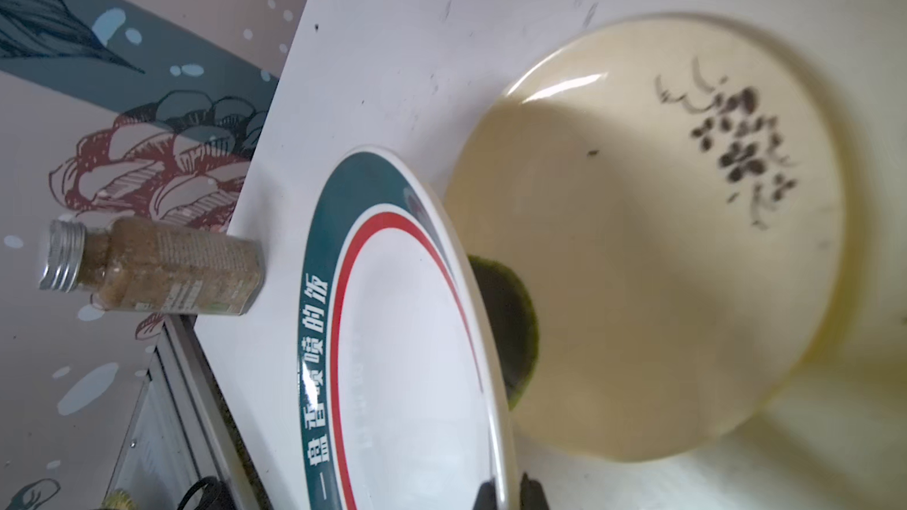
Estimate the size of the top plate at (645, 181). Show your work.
True size: about 14.4 cm
Opposite edges: (594, 32), (721, 433)
Apparent size = sqrt((721 - 594)^2 + (433 - 32)^2) = 421 px
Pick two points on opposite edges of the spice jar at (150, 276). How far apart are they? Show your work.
True size: about 6.0 cm
Opposite edges: (149, 311), (154, 221)
Apparent size = sqrt((154 - 149)^2 + (311 - 221)^2) = 90 px
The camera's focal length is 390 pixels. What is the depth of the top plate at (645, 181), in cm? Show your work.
Distance = focal length * true size / apparent size = 390 * 14.4 / 421 = 13.3 cm
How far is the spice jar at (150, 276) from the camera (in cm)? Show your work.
Distance = focal length * true size / apparent size = 390 * 6.0 / 90 = 26.0 cm
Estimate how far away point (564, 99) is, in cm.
16.9
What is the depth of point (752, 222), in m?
0.13
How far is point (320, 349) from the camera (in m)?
0.22
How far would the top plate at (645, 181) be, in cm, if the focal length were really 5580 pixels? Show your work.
Distance = focal length * true size / apparent size = 5580 * 14.4 / 421 = 190.9 cm
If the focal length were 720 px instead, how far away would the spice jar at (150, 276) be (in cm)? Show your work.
Distance = focal length * true size / apparent size = 720 * 6.0 / 90 = 48.0 cm
